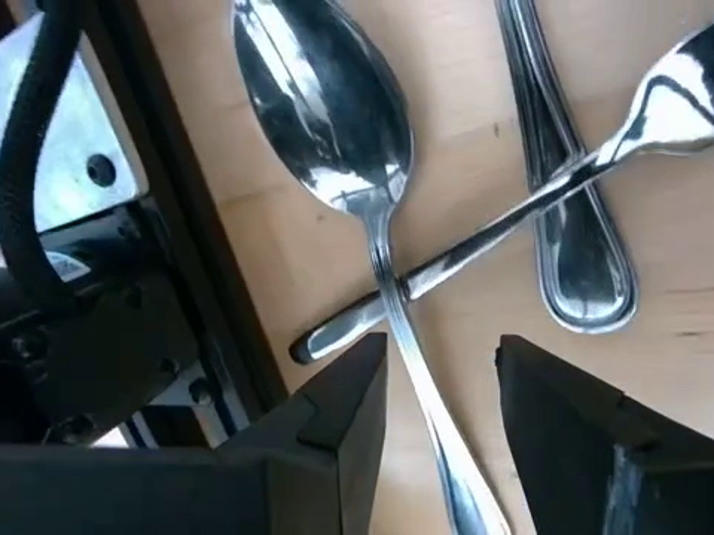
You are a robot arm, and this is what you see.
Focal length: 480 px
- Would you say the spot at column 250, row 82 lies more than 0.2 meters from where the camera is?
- no
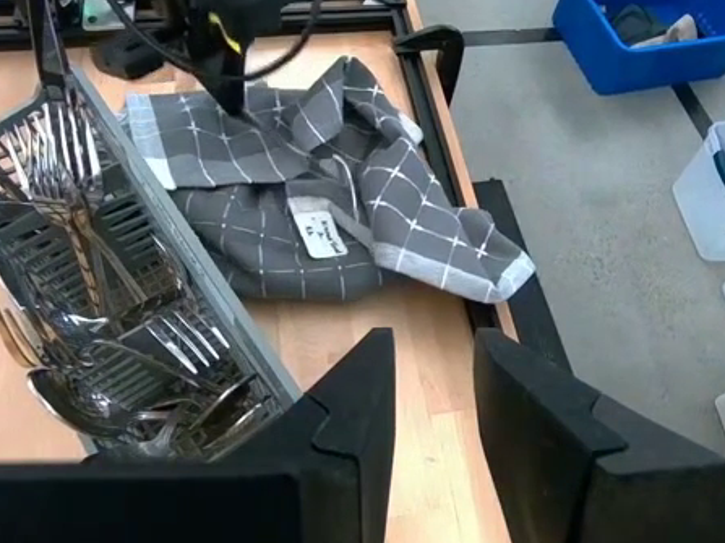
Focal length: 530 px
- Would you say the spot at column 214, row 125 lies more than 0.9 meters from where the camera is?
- no
